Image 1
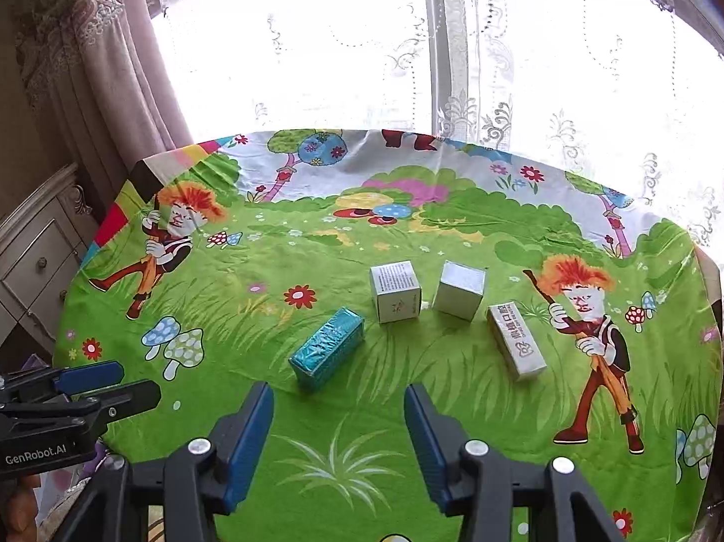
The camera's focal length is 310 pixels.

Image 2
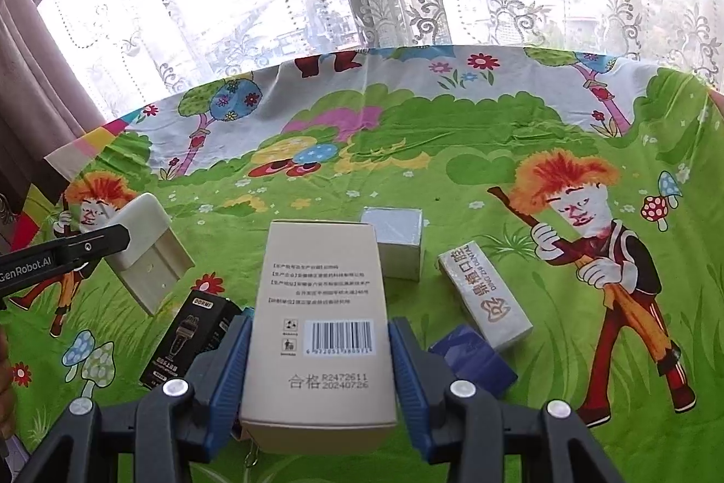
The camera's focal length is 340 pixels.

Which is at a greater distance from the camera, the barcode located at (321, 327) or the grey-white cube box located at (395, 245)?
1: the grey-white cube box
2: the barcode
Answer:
1
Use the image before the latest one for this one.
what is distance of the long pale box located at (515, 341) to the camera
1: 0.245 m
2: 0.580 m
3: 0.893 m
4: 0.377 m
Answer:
1
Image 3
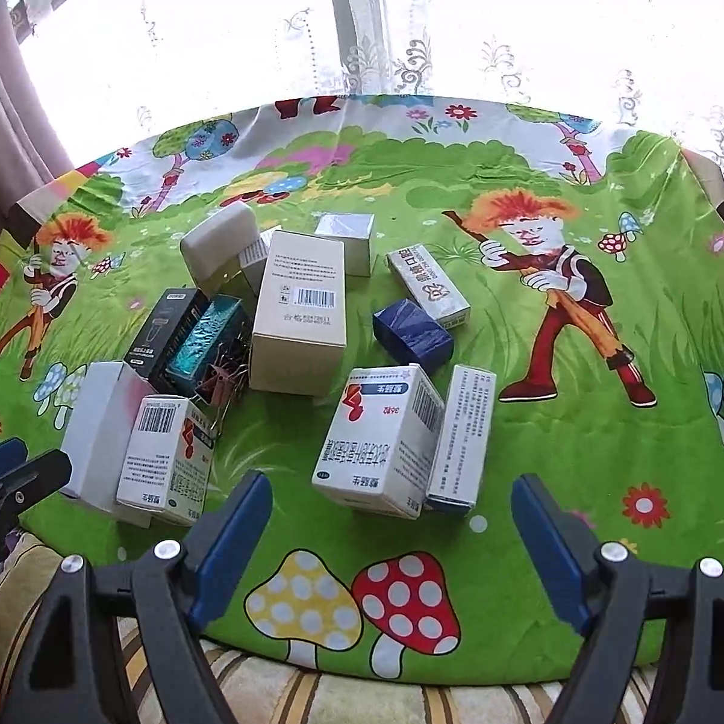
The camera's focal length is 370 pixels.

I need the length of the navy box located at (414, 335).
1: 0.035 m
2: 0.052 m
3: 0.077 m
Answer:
2
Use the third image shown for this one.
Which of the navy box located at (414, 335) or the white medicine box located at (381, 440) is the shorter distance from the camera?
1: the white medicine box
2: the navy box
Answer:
1
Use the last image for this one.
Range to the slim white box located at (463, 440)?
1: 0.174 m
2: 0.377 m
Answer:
1
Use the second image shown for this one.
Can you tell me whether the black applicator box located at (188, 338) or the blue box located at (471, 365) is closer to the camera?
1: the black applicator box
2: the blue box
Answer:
2
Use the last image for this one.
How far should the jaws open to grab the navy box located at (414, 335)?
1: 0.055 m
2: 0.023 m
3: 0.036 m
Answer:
3
